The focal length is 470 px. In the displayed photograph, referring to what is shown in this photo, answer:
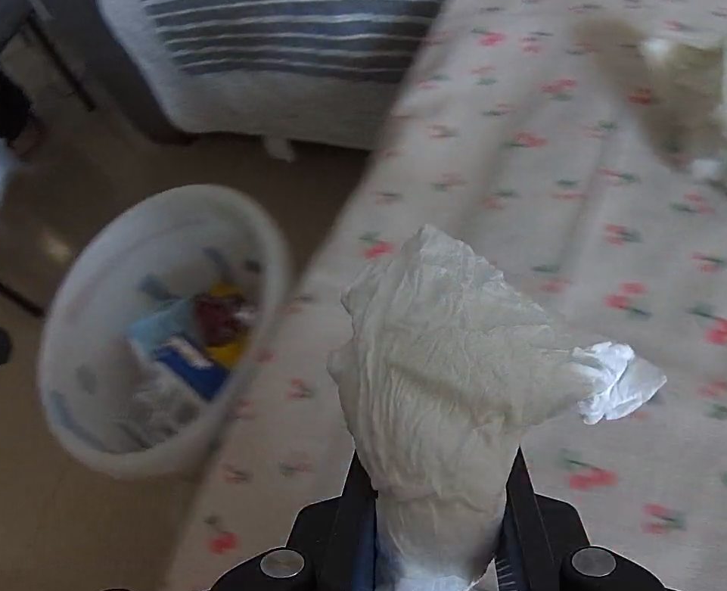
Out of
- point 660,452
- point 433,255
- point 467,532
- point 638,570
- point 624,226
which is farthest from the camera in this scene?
point 624,226

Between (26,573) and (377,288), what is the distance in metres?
0.895

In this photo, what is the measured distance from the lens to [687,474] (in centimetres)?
14.6

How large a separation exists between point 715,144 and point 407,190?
140 mm

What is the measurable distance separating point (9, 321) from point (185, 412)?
896 millimetres

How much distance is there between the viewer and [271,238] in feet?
0.973

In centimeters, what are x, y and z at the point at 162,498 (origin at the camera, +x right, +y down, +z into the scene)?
(-27.0, 26.0, 63.1)

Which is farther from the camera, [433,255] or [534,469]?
[534,469]

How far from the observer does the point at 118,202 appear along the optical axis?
98.0 cm

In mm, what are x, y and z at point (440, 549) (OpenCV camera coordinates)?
(14, 49, 93)

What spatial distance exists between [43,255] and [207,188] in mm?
885

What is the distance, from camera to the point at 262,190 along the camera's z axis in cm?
81.2

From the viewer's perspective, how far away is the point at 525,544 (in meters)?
0.078

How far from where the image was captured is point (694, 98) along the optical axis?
0.610ft

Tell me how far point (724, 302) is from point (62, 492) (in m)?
0.864

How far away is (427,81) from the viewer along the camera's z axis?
285mm

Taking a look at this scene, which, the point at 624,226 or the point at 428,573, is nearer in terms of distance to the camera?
the point at 428,573

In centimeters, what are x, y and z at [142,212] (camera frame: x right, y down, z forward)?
(-15.8, -5.8, 35.6)

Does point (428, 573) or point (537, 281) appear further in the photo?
point (537, 281)

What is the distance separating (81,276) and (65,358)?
59 mm

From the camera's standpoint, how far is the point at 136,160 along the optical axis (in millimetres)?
1028

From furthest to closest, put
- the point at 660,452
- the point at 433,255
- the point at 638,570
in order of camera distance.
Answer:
the point at 660,452 > the point at 433,255 > the point at 638,570

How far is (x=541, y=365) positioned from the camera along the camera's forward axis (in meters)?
0.101
